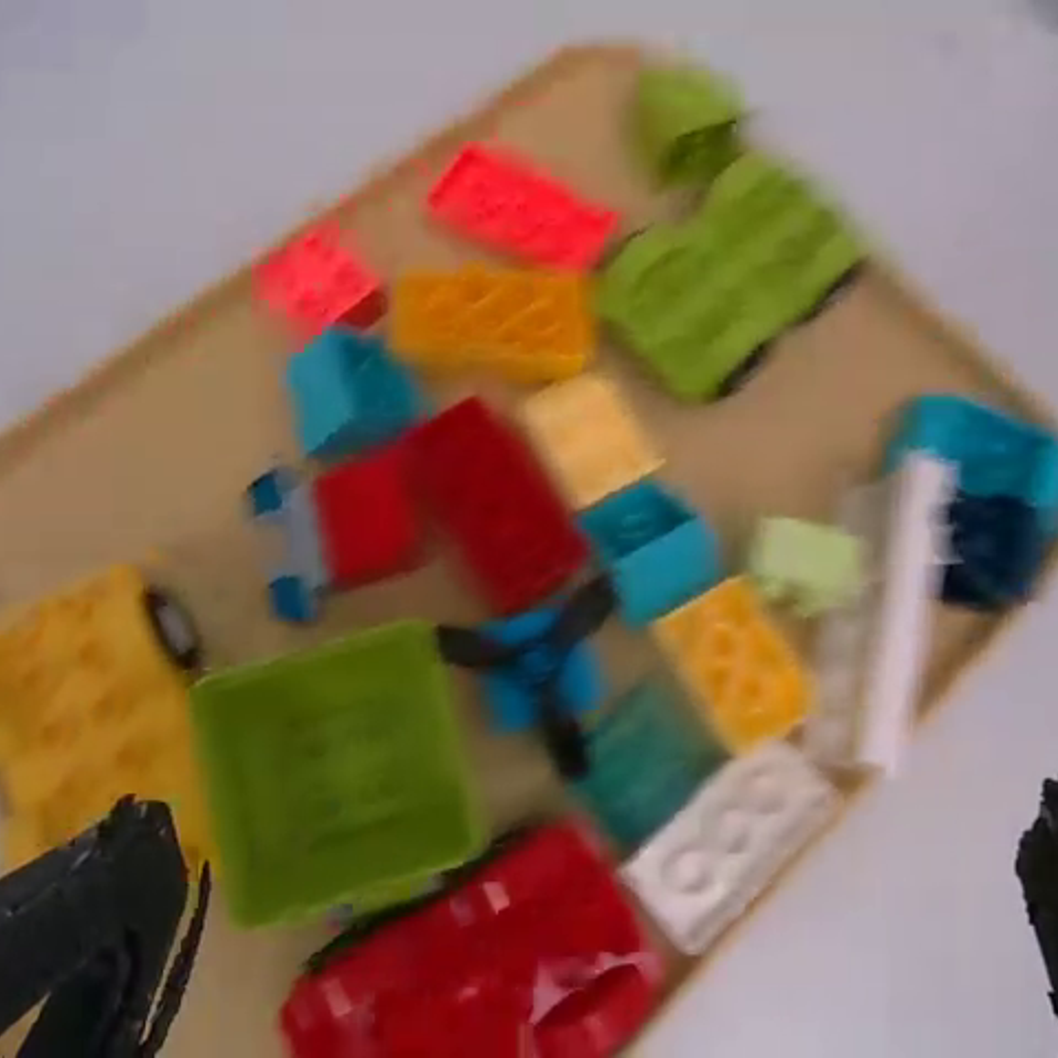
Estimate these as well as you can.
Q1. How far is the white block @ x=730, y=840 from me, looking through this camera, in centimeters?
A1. It's roughly 25.7 centimeters from the lens.

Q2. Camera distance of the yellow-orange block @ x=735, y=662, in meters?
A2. About 0.264 meters.

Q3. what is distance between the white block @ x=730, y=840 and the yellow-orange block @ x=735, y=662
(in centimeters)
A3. Approximately 5.3 centimeters.

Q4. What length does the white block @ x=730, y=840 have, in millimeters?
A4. It's 66 millimeters long.

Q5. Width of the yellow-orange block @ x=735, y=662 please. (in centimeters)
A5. Something like 3.7 centimeters.

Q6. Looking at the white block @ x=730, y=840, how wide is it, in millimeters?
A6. Somewhere near 35 millimeters.

